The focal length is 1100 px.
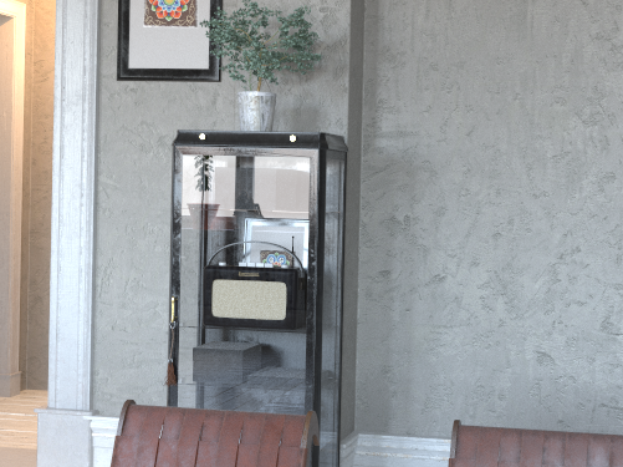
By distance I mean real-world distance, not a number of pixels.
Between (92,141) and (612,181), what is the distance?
217 cm

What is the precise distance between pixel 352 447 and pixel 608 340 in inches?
43.0

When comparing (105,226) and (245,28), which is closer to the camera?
(245,28)

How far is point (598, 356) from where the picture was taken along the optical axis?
4.20 metres

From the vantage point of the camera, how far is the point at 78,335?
4830 mm

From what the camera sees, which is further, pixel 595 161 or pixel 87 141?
pixel 87 141

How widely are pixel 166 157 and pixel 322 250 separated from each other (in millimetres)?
1106

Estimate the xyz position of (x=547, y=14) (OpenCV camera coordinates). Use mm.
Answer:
(919, -856, 4212)

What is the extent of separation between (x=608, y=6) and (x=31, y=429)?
3618 mm

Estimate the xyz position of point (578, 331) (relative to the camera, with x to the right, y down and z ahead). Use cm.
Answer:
(104, 39, 422)

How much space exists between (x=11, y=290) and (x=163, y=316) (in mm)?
2290

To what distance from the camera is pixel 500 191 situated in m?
4.29

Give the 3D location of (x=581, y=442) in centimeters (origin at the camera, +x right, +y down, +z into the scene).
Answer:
(64, 50, 256)

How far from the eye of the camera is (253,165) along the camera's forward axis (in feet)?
12.9

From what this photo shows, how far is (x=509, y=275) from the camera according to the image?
4.29 metres

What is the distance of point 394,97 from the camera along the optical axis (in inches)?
174

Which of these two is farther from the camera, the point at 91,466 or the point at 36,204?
the point at 36,204

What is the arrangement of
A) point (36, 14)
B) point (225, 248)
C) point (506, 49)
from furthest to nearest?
point (36, 14) → point (506, 49) → point (225, 248)

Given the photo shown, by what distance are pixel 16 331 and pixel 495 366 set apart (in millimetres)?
3476

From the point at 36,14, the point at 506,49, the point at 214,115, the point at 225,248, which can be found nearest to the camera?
the point at 225,248

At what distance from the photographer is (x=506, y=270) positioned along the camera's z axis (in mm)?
4296

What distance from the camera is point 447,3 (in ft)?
14.2

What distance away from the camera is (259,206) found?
3.93 meters
